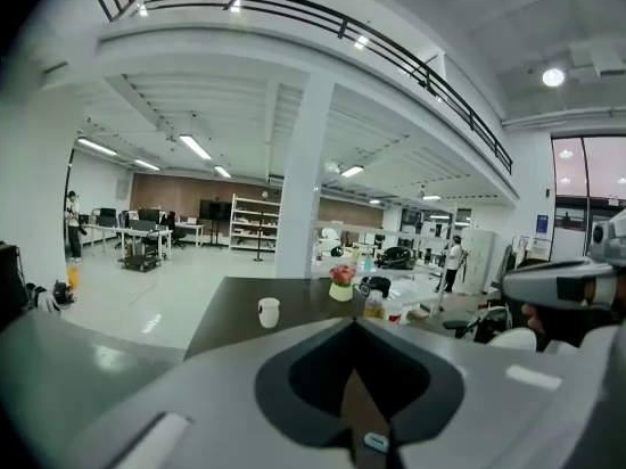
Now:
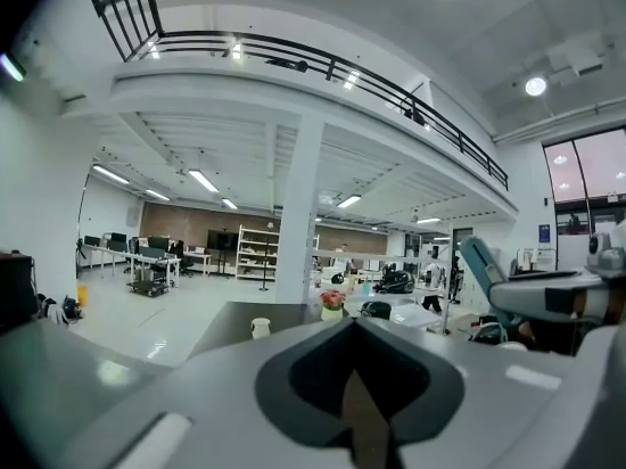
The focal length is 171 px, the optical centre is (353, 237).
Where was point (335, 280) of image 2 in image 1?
[334, 253]
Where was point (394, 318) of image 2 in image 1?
[391, 292]
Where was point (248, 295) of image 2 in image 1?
[244, 267]
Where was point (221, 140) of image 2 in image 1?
[215, 102]
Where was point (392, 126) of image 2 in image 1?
[404, 94]
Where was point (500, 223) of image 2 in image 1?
[500, 208]
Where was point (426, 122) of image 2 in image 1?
[438, 94]
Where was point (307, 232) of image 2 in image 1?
[312, 206]
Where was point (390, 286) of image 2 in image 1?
[392, 262]
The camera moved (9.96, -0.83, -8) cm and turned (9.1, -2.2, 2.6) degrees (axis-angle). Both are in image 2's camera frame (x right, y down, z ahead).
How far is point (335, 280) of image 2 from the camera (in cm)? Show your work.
Match in image 1: (334, 253)
Lens distortion: small
Corrected for the turn = (334, 253) rotated by (-9.1, 2.2, -2.6) degrees = (342, 282)
Parallax in x = 342 - 335 = 7 px, too small to triangulate
Depth ≈ 231.1 cm
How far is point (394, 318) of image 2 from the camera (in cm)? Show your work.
Match in image 1: (391, 292)
Lens distortion: small
Corrected for the turn = (391, 292) rotated by (-9.1, 2.2, -2.6) degrees = (404, 322)
Parallax in x = 404 - 394 = 10 px
Pixels from centre = 404 - 353 = 51 px
Depth = (focal length * move right - pixels from centre * move ahead) / parallax = (171 * 9.96 - 51 * (-8)) / 10 = (1703.16 - (-408)) / 10 = 2111.16 / 10 = 211.1 cm
